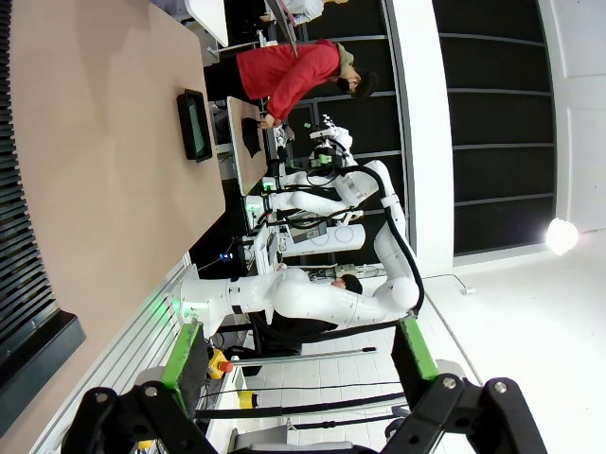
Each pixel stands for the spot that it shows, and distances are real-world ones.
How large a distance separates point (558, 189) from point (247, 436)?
5.901 m

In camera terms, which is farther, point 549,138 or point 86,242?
point 549,138

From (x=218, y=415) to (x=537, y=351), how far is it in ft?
12.155

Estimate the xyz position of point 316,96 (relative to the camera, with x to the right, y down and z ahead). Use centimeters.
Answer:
(19.5, -184.1, 442.3)

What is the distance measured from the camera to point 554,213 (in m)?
4.837

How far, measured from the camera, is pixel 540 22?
379.3cm

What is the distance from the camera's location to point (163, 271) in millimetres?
617

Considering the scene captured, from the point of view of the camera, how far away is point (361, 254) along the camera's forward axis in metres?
5.245

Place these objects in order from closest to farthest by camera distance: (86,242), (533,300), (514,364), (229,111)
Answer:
(86,242)
(229,111)
(514,364)
(533,300)

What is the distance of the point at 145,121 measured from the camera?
23.28 inches

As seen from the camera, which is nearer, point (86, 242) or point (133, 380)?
point (86, 242)

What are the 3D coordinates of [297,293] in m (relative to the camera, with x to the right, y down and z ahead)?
(-0.013, 0.169, 0.930)

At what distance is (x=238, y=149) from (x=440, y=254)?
3.987 metres

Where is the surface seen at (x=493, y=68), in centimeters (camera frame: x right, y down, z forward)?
(284.6, -243.6, 414.1)

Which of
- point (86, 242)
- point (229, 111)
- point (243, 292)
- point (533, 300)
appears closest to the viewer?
point (86, 242)

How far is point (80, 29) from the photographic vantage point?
36.5 cm

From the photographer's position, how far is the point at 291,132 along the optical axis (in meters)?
4.464

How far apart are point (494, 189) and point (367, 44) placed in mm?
2894

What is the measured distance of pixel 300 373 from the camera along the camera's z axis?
3529 millimetres

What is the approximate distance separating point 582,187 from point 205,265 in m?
5.296

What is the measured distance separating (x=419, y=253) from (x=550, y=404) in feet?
9.722

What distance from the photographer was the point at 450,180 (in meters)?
4.556

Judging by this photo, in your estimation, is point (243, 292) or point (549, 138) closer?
point (243, 292)
